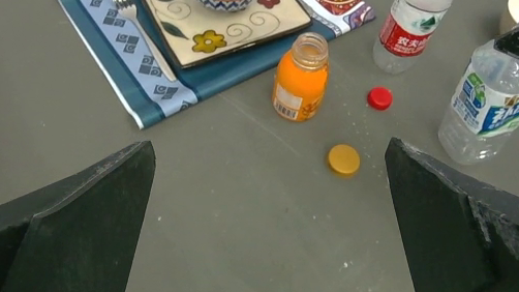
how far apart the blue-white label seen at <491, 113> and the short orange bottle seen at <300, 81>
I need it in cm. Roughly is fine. approx 20 cm
